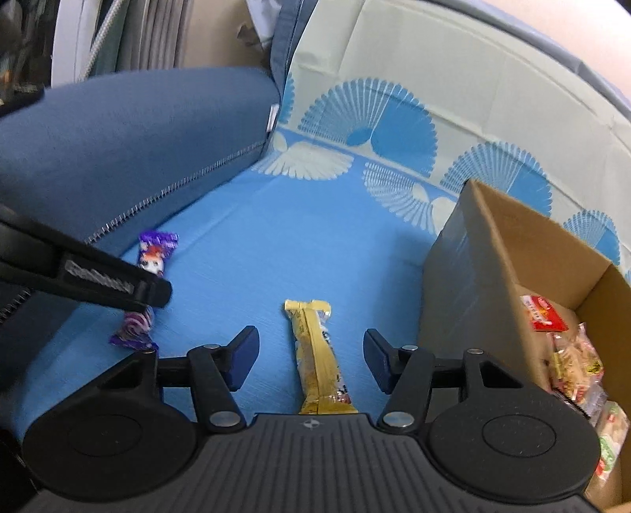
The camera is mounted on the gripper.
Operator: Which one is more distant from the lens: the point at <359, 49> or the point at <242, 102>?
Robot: the point at <359, 49>
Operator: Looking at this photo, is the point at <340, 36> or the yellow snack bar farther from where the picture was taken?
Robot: the point at <340, 36>
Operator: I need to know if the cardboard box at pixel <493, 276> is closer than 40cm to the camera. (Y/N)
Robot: Y
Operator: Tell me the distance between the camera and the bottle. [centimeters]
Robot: I can't find the bottle in this picture.
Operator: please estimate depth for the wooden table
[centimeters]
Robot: This photo doesn't show any wooden table.
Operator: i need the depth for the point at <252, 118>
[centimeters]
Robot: approx. 44.5cm
